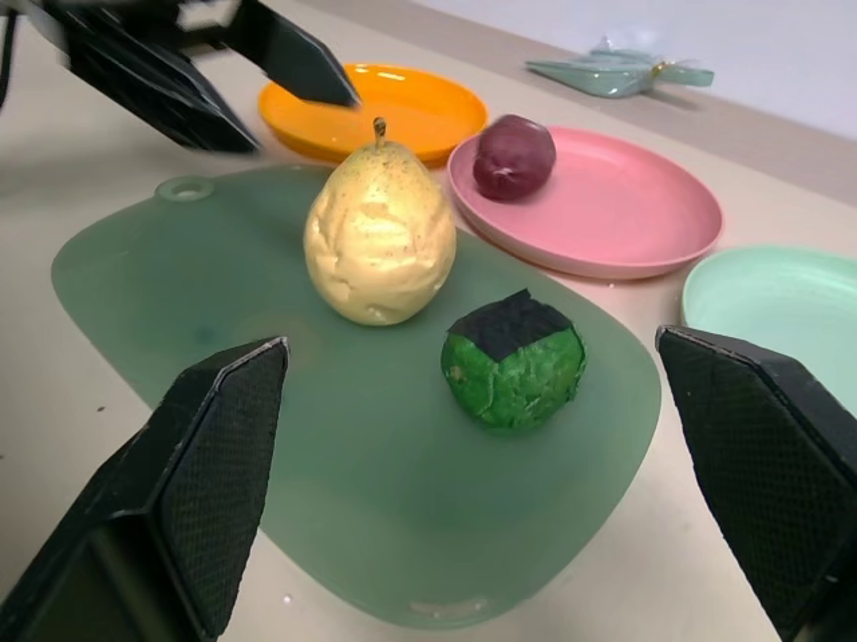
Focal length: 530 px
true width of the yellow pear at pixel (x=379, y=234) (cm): 6.8
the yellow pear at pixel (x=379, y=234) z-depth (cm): 22.1
